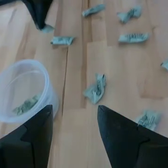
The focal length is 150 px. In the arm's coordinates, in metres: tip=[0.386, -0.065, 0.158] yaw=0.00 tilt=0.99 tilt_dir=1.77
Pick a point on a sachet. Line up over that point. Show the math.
Sachet: at (25, 105)
Spot straight below the gripper: (97, 152)
Offset right in the image ≈ -0.116 m
Offset up in the image ≈ 0.082 m
Image right, in the arm's axes = (cos(yaw), sin(yaw)) = (cos(0.00), sin(0.00)) = (1.000, 0.000)
Image up, in the arm's axes = (-sin(yaw), cos(yaw)) = (0.000, 1.000)
Move = offset right × image right + offset up × image up = -0.116 × (1.000, 0.000) + 0.082 × (0.000, 1.000) = (-0.116, 0.082) m
Target = tip + move = (0.386, -0.065) + (-0.116, 0.082) = (0.270, 0.017) m
Length of the move = √((-0.116)² + 0.082²) = 0.142 m
Lined up to begin with (within 0.02 m)? 0.142 ≥ 0.02, so no
